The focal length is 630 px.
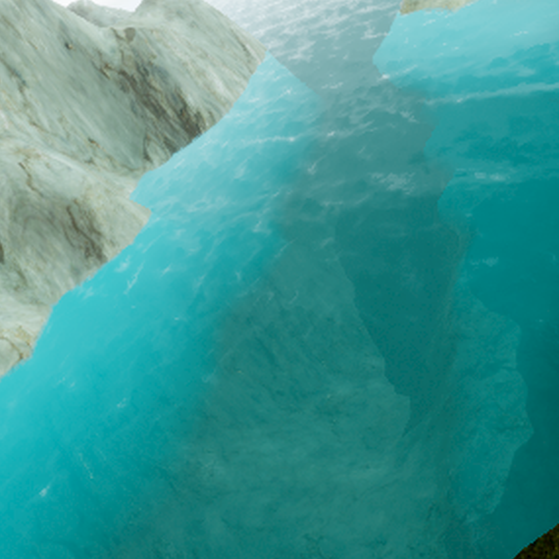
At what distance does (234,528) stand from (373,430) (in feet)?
17.7

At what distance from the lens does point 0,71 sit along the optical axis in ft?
77.8

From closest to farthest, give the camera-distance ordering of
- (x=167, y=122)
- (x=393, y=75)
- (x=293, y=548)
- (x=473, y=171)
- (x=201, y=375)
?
(x=293, y=548) → (x=201, y=375) → (x=473, y=171) → (x=167, y=122) → (x=393, y=75)

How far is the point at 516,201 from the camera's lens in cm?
2059

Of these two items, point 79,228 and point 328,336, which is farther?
point 328,336

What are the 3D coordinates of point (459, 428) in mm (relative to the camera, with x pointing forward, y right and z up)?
(15774, 3907, -3128)

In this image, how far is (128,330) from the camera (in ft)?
65.2

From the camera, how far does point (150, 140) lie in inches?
1071

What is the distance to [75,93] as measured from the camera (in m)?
25.8

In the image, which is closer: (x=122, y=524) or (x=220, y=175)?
(x=122, y=524)

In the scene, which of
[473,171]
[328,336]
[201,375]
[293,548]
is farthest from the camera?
[328,336]

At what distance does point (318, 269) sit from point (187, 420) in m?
9.56

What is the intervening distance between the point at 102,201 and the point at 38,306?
428 centimetres

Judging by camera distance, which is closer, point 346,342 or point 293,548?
point 293,548

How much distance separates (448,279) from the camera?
827 inches

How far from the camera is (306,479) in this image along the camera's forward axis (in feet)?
60.7

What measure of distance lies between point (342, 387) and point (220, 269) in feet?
19.5

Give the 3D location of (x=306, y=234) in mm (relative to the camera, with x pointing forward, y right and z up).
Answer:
(28281, 1076, 2189)

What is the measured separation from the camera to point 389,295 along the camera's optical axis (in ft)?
91.8

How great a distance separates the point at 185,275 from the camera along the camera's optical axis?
2289 centimetres

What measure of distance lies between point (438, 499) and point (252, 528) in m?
5.01

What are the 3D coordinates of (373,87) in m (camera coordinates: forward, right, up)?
(61.88, 9.22, 19.42)

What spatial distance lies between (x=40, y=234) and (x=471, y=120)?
17569 mm
